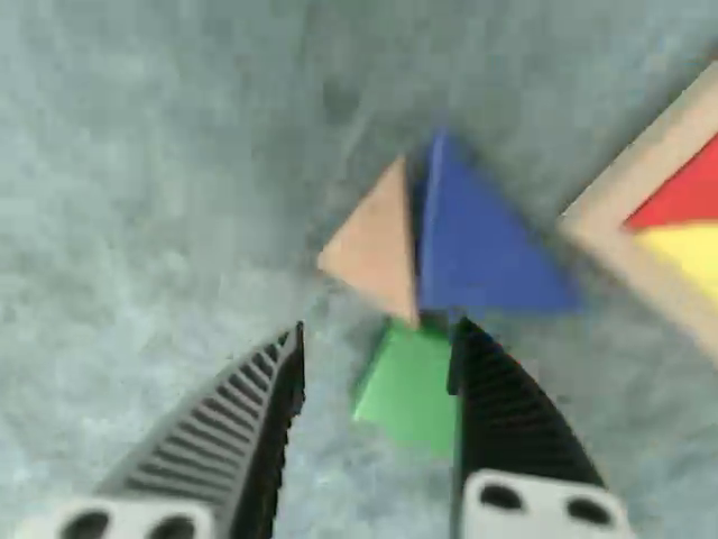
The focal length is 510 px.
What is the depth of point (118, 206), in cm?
14.3
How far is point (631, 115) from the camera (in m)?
0.137
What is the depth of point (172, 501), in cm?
7.4
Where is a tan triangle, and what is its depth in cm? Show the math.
Pixel: (375, 243)
Endpoints: (322, 249), (411, 241)
Apparent span = sqrt((411 - 322)**2 + (249 - 241)**2) = 89 px
True span ~ 2.3 cm
Distance from the camera = focal length * true span / apparent span = 510 * 2.3 / 89 = 13.2 cm
